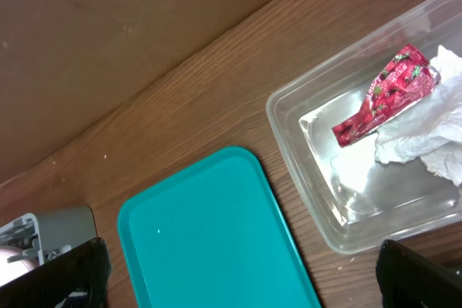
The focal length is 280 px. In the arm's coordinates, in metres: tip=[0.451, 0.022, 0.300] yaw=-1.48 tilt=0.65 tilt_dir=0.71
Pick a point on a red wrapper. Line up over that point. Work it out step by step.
Red wrapper: pixel (406, 80)
Going straight down, the gripper lands at: (334, 195)
Offset right in the picture ≈ 0.084 m
Offset up in the picture ≈ 0.134 m
Picture right, in the arm's axes = (cos(yaw), sin(yaw)) = (cos(-1.48), sin(-1.48)) = (0.091, -0.996)
Picture up, in the arm's axes = (-sin(yaw), cos(yaw)) = (0.996, 0.091)
Move = offset right * picture right + offset up * picture up = 0.084 * (0.091, -0.996) + 0.134 * (0.996, 0.091) = (0.141, -0.071) m
Goal = tip + move = (0.451, 0.022) + (0.141, -0.071) = (0.592, -0.049) m
Length of the move = sqrt(0.141^2 + (-0.071)^2) = 0.158 m
Lined up to begin with (within 0.02 m)? 0.158 >= 0.02, so no
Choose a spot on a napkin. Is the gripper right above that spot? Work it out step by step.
Napkin: pixel (458, 130)
Going straight down, the gripper lands at: (334, 195)
Offset right in the picture ≈ 0.123 m
Offset up in the picture ≈ 0.070 m
Picture right, in the arm's axes = (cos(yaw), sin(yaw)) = (cos(-1.48), sin(-1.48)) = (0.091, -0.996)
Picture up, in the arm's axes = (-sin(yaw), cos(yaw)) = (0.996, 0.091)
Move = offset right * picture right + offset up * picture up = 0.123 * (0.091, -0.996) + 0.070 * (0.996, 0.091) = (0.081, -0.116) m
Goal = tip + move = (0.451, 0.022) + (0.081, -0.116) = (0.532, -0.094) m
Length of the move = sqrt(0.081^2 + (-0.116)^2) = 0.141 m
Lined up (within 0.02 m)? 0.141 >= 0.02, so no
